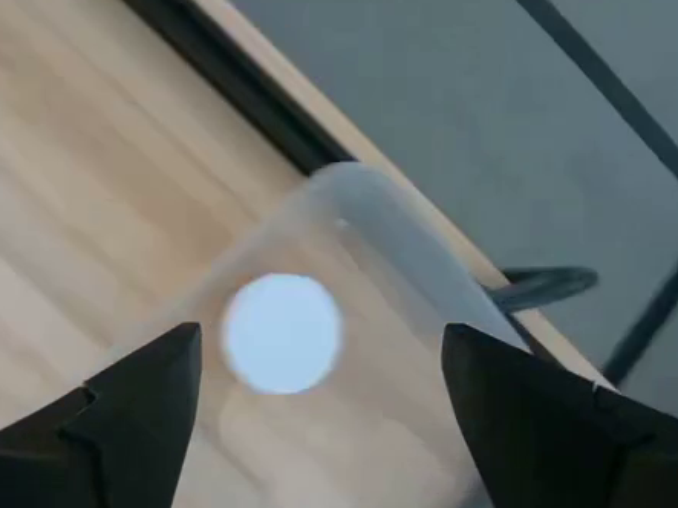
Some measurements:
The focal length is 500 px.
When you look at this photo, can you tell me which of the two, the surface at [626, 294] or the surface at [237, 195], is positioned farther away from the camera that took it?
The surface at [626, 294].
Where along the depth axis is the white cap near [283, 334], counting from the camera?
Approximately 18 centimetres.
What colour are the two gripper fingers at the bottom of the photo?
Black
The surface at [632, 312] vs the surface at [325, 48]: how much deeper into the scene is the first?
Approximately 21 centimetres.
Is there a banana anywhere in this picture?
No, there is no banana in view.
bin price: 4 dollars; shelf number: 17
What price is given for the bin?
4 dollars
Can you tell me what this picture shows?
A gripper's two dark fingers are over a translucent plastic container with a round white object in it, on a light wooden surface with a grey area beyond its edge.
